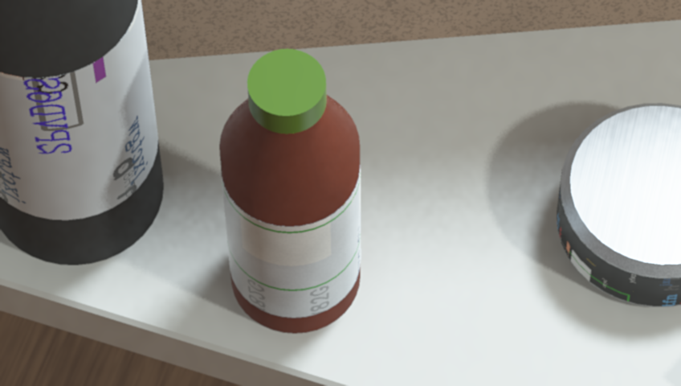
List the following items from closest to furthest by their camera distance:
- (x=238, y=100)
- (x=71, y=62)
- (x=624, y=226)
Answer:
(x=71, y=62), (x=624, y=226), (x=238, y=100)

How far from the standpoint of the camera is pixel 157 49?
1.213 metres

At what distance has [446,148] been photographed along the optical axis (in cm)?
119.6

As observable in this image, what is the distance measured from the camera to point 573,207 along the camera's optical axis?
1141mm

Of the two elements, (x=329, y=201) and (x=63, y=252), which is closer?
(x=329, y=201)

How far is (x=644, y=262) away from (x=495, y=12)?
149mm

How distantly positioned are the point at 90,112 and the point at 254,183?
0.072m

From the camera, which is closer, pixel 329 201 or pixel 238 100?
pixel 329 201

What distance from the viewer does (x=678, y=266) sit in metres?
1.127

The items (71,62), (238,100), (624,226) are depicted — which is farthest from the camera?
(238,100)

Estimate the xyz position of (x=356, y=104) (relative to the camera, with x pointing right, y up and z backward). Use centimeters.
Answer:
(0.7, 3.9, -120.8)

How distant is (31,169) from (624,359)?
261 mm

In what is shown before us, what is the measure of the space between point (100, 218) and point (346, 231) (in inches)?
4.38

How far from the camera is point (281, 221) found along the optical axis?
1068mm

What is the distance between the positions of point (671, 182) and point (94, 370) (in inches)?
30.52

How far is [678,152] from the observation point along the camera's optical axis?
1153mm

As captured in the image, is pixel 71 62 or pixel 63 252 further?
pixel 63 252

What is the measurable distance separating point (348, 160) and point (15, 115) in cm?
13.1

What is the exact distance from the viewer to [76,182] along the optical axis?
110.8 centimetres

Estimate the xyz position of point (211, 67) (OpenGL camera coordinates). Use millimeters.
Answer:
(-58, 56, -1218)

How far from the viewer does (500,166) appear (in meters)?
1.191

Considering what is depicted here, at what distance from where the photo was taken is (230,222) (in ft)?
3.601

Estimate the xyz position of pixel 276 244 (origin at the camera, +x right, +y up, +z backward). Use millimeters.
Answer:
(-25, -20, -1084)
